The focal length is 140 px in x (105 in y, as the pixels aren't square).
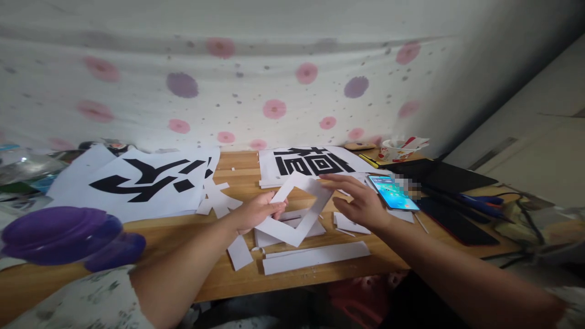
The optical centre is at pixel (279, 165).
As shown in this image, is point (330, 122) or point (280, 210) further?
point (330, 122)

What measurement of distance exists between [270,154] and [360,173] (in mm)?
362

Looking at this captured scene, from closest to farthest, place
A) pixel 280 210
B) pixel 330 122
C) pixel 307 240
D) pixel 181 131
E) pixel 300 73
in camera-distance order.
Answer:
pixel 280 210 < pixel 307 240 < pixel 300 73 < pixel 181 131 < pixel 330 122

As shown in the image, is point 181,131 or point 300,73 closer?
point 300,73

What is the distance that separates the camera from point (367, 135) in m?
0.720

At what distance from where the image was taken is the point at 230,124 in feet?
1.899

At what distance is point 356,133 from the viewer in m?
0.695

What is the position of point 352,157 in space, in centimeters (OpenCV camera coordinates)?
(30.2, -4.2, 59.6)

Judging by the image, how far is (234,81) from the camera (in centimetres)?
47.3

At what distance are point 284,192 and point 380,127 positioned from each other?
0.701 metres

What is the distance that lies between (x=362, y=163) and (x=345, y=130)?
245 mm

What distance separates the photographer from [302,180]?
28.9 centimetres

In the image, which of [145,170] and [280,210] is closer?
[280,210]

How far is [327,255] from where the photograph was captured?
261 mm

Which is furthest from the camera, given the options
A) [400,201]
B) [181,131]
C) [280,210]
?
[181,131]

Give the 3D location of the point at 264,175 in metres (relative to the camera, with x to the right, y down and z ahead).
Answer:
(-0.050, 0.048, 0.496)

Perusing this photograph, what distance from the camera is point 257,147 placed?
0.682 meters

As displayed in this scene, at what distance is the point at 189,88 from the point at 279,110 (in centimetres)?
30.9

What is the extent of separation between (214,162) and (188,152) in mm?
165

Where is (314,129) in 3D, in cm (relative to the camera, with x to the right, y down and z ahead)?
(15.7, -21.0, 64.6)

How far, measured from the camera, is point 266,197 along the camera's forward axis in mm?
270

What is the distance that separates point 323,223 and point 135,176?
1.934 feet

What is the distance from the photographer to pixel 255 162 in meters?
0.578
